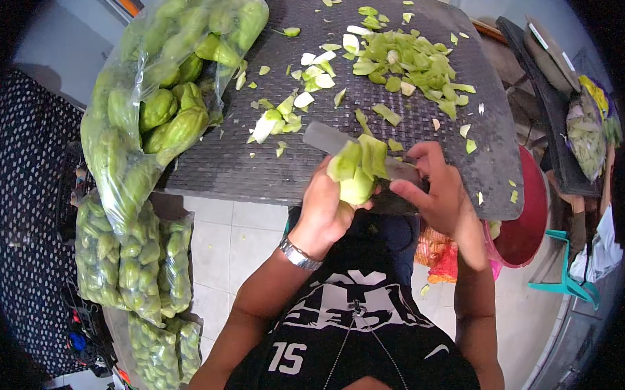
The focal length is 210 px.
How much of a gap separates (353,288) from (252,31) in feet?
1.95

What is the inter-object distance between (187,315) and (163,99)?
1231 mm

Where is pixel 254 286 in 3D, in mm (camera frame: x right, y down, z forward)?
(-94, 149, 313)

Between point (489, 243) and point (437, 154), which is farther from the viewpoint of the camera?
point (489, 243)

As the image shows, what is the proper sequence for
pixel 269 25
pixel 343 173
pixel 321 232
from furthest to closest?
pixel 269 25
pixel 321 232
pixel 343 173

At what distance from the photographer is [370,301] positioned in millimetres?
305

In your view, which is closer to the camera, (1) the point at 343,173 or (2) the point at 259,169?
(1) the point at 343,173

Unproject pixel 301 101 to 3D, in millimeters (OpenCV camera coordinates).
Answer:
(-21, -187, 392)

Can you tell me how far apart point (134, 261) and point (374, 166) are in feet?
3.38

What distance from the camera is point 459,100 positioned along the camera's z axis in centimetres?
34.0

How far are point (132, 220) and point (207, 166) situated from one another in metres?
0.20

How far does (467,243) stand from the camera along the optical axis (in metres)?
0.23

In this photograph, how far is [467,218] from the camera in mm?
222

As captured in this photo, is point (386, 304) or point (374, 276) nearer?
point (386, 304)

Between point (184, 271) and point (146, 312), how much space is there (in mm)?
343

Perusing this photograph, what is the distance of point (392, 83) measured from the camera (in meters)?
0.36

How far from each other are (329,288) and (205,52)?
1.833 ft

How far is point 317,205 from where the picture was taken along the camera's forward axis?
251 mm

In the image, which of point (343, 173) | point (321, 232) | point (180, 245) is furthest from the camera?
point (180, 245)

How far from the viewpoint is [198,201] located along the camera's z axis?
1.10 meters

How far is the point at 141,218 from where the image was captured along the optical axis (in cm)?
75.4

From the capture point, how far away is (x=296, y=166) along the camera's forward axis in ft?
1.22

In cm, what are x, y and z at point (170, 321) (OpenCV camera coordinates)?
(-85.3, 77.0, 88.4)
